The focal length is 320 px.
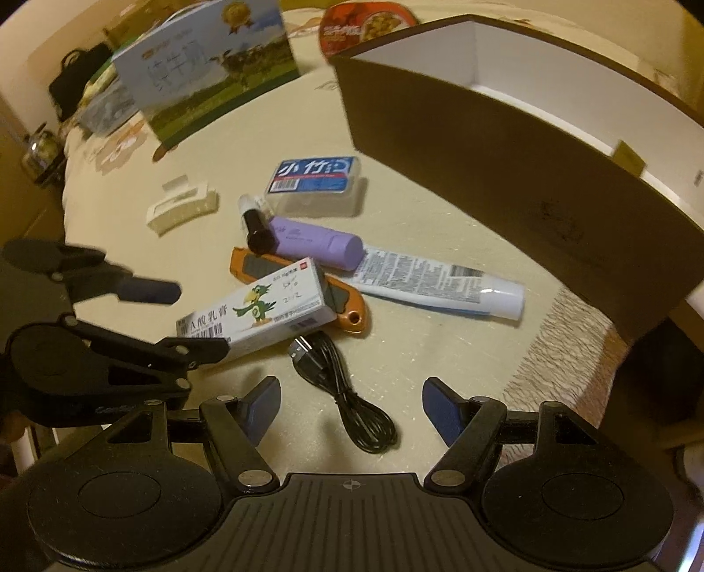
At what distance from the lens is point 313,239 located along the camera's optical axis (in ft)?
0.845

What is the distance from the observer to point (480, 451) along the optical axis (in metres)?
0.067

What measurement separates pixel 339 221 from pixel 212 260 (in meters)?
0.131

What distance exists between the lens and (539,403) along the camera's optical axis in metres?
0.186

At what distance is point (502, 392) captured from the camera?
200 millimetres

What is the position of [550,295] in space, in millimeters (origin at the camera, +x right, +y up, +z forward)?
(157, 8, 225)

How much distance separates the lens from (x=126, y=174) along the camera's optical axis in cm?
46.0

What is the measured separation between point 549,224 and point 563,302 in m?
0.064

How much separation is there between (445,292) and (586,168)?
0.130 metres

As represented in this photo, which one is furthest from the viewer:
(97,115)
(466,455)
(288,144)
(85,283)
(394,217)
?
(97,115)

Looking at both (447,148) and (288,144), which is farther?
(288,144)

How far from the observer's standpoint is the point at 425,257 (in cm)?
25.1

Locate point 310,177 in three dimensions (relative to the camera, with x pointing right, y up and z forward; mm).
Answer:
(-36, 116, 285)

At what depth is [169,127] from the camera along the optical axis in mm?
423

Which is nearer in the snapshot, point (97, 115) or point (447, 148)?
point (447, 148)

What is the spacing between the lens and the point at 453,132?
0.697 feet

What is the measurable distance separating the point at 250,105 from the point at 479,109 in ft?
1.417

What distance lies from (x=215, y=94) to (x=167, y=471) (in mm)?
564

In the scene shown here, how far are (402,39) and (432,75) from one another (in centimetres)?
7.8

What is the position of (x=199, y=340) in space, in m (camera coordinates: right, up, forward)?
(-0.088, -0.020, 0.178)

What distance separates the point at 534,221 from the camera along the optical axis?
8.34 inches

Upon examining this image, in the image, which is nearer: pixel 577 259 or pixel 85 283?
pixel 85 283

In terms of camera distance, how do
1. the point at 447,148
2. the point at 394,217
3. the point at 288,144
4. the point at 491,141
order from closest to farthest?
the point at 491,141 → the point at 447,148 → the point at 394,217 → the point at 288,144
